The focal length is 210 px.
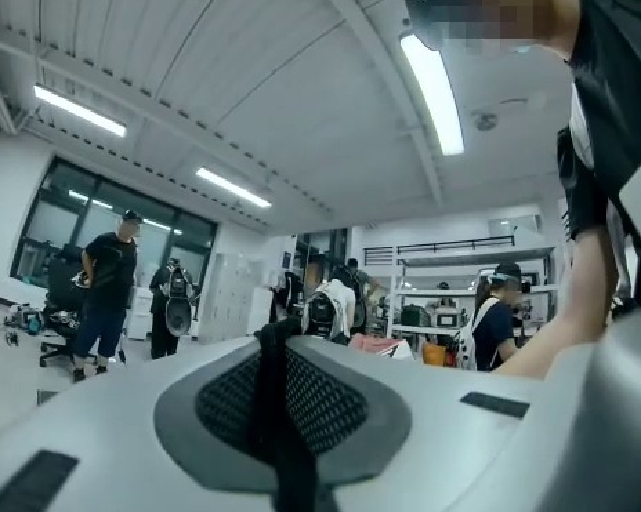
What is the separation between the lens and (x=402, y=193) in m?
3.07

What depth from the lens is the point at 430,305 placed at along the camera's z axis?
8.373ft

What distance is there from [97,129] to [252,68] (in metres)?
2.55

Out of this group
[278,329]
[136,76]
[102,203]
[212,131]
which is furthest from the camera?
[102,203]

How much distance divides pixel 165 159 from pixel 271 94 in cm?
210.3

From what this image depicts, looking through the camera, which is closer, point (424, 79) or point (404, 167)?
point (424, 79)

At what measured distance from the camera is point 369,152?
2.27 m

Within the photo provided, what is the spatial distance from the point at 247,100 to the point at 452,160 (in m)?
2.33

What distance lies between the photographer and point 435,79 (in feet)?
3.40

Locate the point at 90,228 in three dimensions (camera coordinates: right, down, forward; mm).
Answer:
(-3629, -335, 2085)

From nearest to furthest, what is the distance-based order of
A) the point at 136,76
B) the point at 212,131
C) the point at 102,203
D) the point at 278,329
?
the point at 278,329, the point at 136,76, the point at 212,131, the point at 102,203

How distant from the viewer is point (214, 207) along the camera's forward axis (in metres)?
3.75

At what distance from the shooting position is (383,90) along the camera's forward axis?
1465 mm

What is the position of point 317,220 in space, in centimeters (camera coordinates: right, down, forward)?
(-5.7, -69.7, 405.4)

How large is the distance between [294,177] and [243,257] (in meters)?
2.01

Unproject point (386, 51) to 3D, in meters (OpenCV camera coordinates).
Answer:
(0.528, -1.348, 1.046)

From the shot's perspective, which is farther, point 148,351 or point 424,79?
point 148,351

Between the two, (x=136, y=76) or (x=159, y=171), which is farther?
(x=159, y=171)

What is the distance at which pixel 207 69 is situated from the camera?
46.81 inches

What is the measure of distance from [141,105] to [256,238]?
343.5cm

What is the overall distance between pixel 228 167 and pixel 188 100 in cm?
120.8

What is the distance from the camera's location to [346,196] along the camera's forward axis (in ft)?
10.82

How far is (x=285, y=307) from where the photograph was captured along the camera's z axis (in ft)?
15.43
